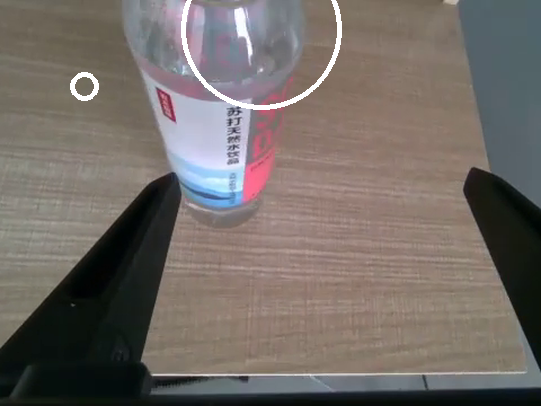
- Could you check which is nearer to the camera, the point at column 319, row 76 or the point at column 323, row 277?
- the point at column 323, row 277
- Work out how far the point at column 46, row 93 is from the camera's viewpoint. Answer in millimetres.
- ~271 millimetres
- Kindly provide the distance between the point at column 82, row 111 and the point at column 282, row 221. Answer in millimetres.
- ~164 millimetres
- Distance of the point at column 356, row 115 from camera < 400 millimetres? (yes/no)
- yes
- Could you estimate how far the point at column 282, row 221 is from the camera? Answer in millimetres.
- ~266 millimetres
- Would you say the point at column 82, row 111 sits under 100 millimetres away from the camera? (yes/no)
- no
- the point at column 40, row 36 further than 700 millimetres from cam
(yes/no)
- no
